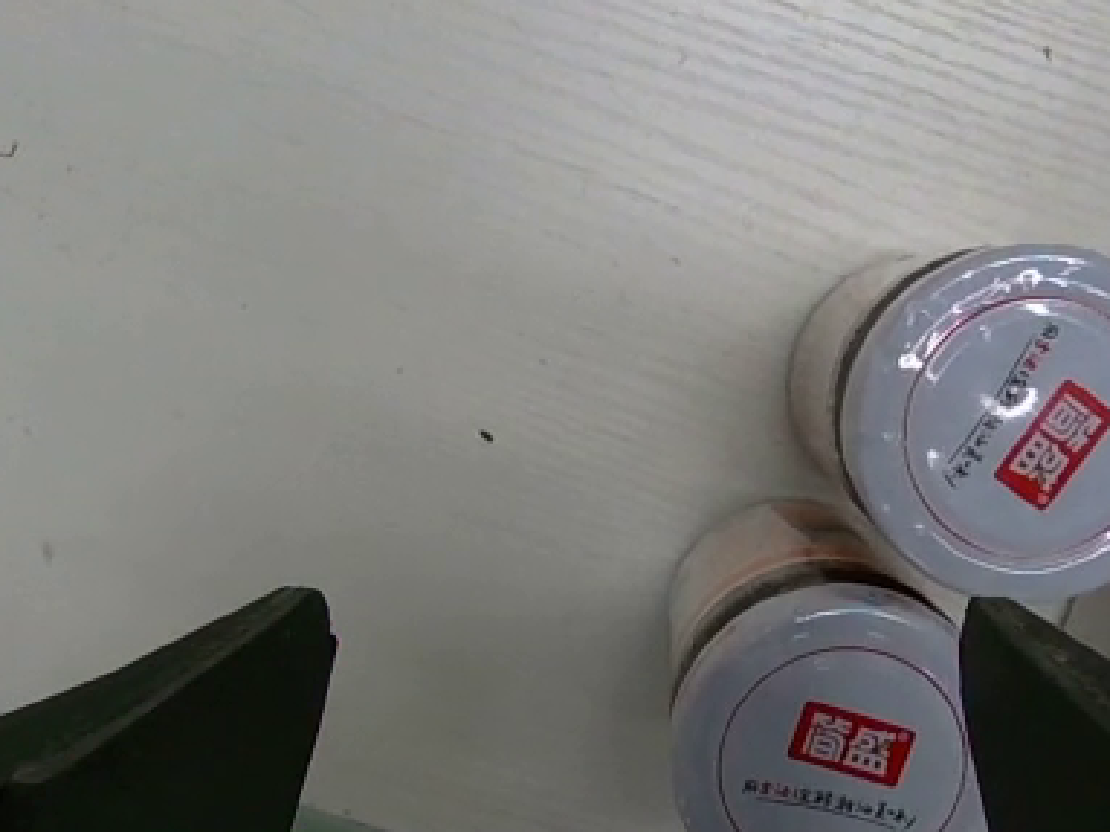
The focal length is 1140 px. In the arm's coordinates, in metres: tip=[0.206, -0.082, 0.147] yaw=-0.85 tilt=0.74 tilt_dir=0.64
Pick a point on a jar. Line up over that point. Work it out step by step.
Jar: pixel (827, 792)
Where the gripper would land: (624, 479)
Offset right in the picture ≈ 0.035 m
Offset up in the picture ≈ -0.044 m
Picture right, in the arm's axes = (cos(yaw), sin(yaw)) = (cos(-0.85), sin(-0.85)) = (0.660, -0.751)
Picture up, in the arm's axes = (-sin(yaw), cos(yaw)) = (0.751, 0.660)
Move = offset right * picture right + offset up * picture up = 0.035 * (0.660, -0.751) + (-0.044) * (0.751, 0.660) = (-0.010, -0.055) m
Goal = tip + move = (0.206, -0.082) + (-0.010, -0.055) = (0.196, -0.137) m
Length of the move = sqrt((-0.010)^2 + (-0.055)^2) = 0.056 m
Lined up before moving (within 0.02 m)? 0.056 >= 0.02, so no
